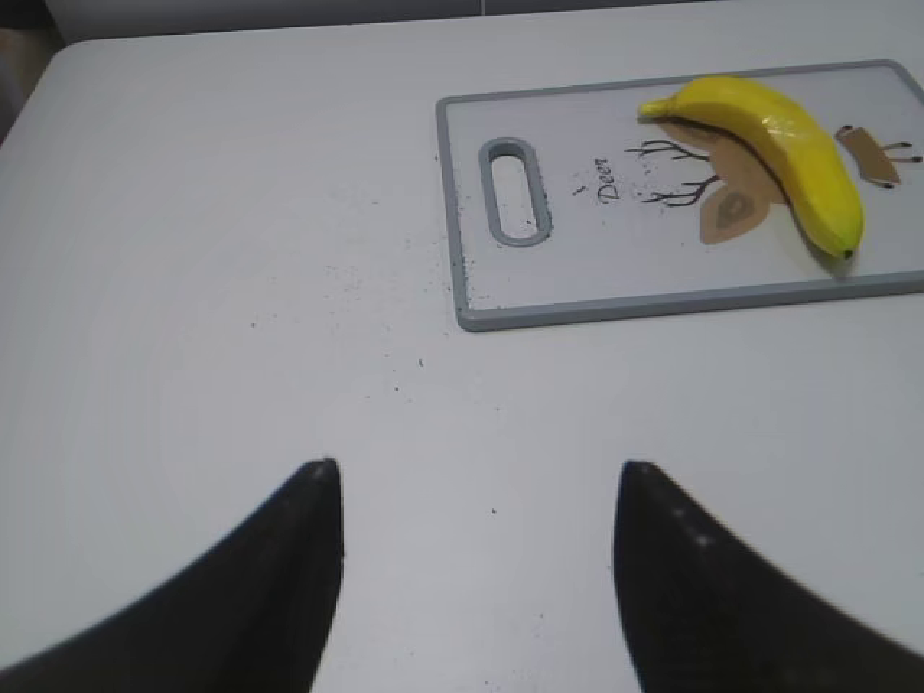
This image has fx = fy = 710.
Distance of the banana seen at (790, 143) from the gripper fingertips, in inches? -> 16.1
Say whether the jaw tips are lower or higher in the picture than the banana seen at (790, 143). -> lower
